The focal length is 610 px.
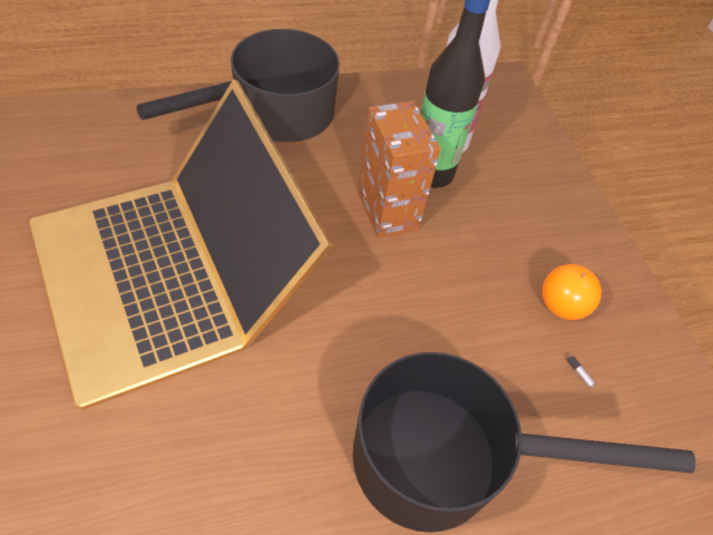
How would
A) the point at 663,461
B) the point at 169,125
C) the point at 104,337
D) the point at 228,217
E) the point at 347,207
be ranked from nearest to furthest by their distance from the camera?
1. the point at 663,461
2. the point at 104,337
3. the point at 228,217
4. the point at 347,207
5. the point at 169,125

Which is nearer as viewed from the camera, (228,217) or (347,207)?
(228,217)

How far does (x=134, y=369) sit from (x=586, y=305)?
1.864 feet

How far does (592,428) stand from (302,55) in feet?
2.415

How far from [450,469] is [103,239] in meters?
0.540

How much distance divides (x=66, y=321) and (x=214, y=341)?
18.3 centimetres

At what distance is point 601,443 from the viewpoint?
624 millimetres

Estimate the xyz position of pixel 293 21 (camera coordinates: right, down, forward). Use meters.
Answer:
(-0.232, -0.906, 2.263)

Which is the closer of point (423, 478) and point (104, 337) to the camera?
point (423, 478)

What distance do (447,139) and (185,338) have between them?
453mm

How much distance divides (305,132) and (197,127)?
6.91 inches

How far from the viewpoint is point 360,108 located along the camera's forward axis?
3.468 ft

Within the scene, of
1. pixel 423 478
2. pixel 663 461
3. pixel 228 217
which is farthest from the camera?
pixel 228 217

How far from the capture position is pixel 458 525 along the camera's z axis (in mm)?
660

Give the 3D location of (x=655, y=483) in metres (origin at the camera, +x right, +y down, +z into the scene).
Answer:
(0.349, 0.251, 0.716)

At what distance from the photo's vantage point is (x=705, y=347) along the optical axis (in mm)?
1588

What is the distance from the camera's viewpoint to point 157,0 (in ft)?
7.414

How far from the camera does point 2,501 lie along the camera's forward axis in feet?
2.092

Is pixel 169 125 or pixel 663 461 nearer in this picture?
pixel 663 461

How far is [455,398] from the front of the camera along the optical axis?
2.433 ft

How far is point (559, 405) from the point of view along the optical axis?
763 millimetres

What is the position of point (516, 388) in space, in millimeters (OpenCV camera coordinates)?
(201, 152, 771)

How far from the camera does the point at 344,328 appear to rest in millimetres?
798
